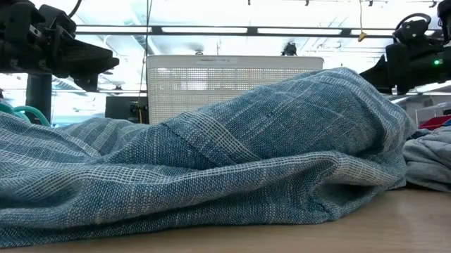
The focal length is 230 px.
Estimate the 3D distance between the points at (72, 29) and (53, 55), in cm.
11.2
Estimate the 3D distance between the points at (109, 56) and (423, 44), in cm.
52.8
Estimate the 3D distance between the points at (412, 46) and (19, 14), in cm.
59.8
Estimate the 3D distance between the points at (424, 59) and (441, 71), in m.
0.031
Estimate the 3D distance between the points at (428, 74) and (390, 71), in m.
0.086
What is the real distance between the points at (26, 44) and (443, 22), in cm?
63.8
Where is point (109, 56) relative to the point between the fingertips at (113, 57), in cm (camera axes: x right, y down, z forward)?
0.1, 0.3, -1.6
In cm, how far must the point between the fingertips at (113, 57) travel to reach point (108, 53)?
1.7
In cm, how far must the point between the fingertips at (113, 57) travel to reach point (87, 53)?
3.9
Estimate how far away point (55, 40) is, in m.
0.342
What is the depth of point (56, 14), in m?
0.376
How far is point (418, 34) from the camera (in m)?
0.379
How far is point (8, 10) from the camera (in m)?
0.372
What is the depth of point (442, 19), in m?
0.391
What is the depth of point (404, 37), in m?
0.390
